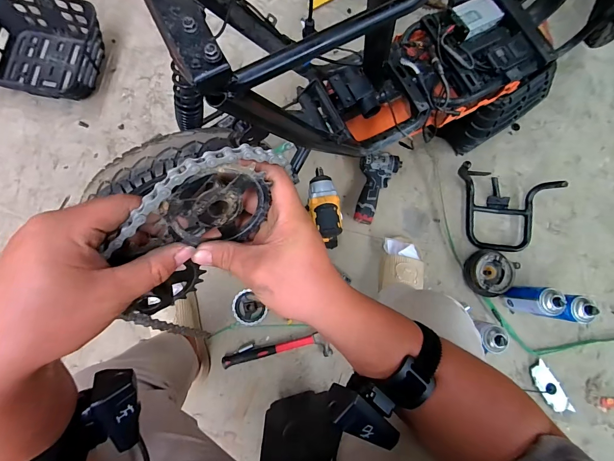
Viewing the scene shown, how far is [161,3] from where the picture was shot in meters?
0.282

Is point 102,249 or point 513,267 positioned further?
point 513,267

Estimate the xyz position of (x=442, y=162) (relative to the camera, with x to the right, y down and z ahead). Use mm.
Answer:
(380, -188, 881)

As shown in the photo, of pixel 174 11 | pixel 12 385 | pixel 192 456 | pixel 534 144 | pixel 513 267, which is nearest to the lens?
pixel 12 385

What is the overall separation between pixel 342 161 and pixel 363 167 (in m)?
0.078

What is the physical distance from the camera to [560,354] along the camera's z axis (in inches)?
31.25

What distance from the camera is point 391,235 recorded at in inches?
34.42

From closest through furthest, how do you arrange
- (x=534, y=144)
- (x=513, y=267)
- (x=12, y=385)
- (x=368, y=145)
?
1. (x=12, y=385)
2. (x=368, y=145)
3. (x=513, y=267)
4. (x=534, y=144)

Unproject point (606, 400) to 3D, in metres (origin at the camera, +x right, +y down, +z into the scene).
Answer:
(0.747, 0.424, 0.772)

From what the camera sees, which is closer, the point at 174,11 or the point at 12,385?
the point at 12,385

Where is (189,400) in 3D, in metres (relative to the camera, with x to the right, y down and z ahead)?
(-0.285, 0.413, 0.783)

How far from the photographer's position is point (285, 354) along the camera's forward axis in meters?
0.826

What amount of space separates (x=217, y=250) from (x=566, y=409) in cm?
98.2

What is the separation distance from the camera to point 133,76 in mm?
905

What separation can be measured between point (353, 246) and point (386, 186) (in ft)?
0.612

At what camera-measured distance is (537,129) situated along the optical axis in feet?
2.884

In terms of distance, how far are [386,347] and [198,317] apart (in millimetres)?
657

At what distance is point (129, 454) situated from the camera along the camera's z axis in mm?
318

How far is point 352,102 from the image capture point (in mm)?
596

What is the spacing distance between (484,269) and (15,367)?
0.899m

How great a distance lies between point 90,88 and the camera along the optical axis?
0.876m

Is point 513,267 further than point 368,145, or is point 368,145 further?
point 513,267

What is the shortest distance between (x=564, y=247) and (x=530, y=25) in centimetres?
55.4
